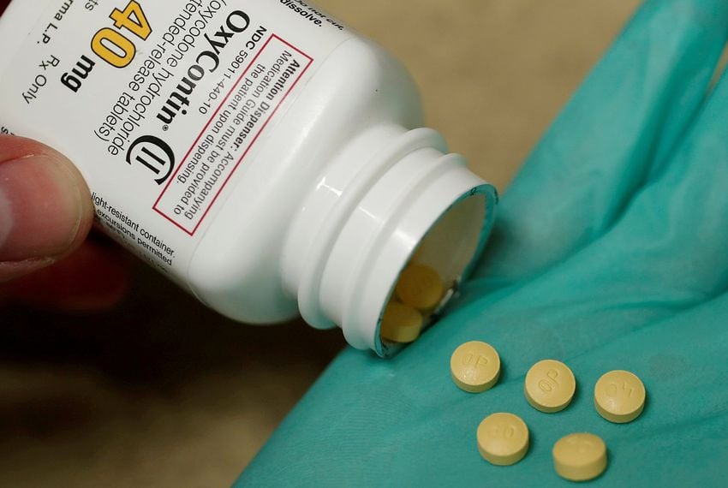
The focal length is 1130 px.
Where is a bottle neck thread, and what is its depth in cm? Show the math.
Location: (379, 227)
Opposite edges: (301, 312), (446, 150)
Size in the image = sqrt((446 - 301)^2 + (312 - 150)^2) = 217 px
Real size ≈ 2.9 cm
Distance from the camera = focal length * real size / size in the image = 1130 * 2.9 / 217 = 15.1 cm
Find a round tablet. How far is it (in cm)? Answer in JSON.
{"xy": [580, 456], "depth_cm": 15.0}
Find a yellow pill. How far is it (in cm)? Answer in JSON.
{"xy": [619, 396], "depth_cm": 15.6}
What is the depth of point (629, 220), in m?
0.176
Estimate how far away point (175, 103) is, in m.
0.146
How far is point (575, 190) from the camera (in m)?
0.179
